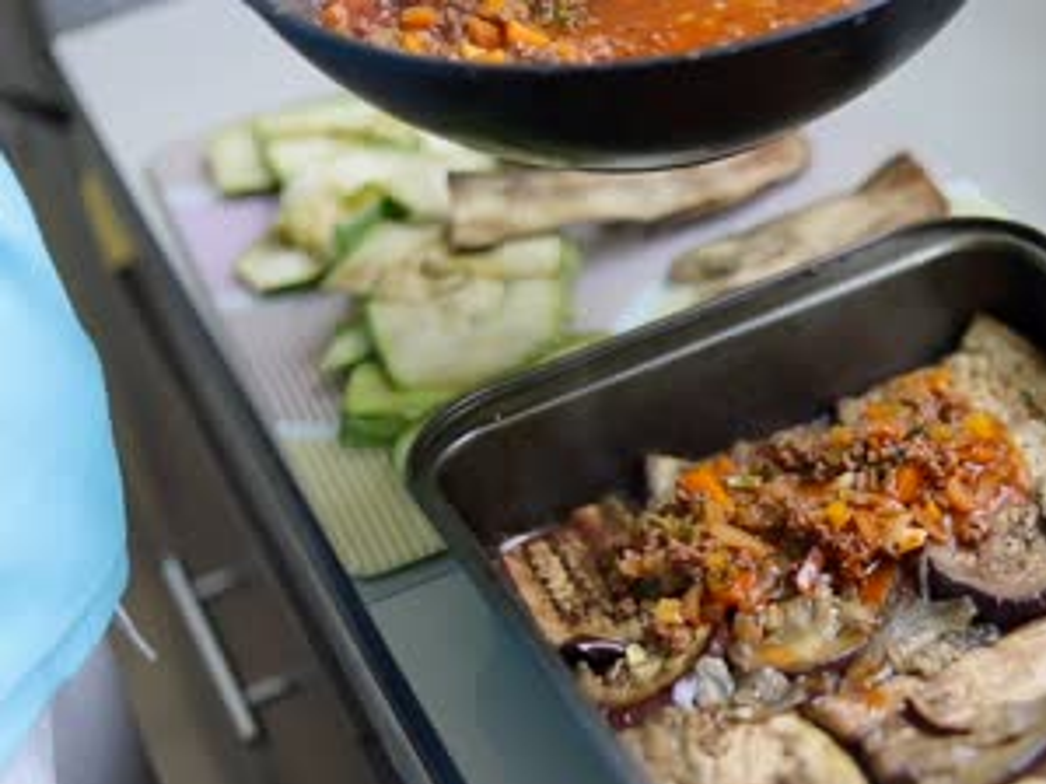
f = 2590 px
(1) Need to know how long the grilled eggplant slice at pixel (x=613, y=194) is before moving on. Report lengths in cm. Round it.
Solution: The overall length of the grilled eggplant slice at pixel (x=613, y=194) works out to 18 centimetres.
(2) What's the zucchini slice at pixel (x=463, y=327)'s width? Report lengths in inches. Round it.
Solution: The true width of the zucchini slice at pixel (x=463, y=327) is 2 inches.
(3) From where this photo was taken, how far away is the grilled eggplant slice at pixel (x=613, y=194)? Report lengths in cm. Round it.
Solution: Along the camera's viewing axis, the grilled eggplant slice at pixel (x=613, y=194) is 127 centimetres out.
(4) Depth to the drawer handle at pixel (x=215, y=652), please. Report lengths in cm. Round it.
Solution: The distance between the lens and the drawer handle at pixel (x=215, y=652) is 129 centimetres.
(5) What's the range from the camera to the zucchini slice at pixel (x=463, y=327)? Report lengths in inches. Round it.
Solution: In this image, the depth of the zucchini slice at pixel (x=463, y=327) is roughly 48 inches.
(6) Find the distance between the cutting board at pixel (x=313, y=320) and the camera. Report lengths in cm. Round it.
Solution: The cutting board at pixel (x=313, y=320) appears at a camera distance of 125 centimetres.
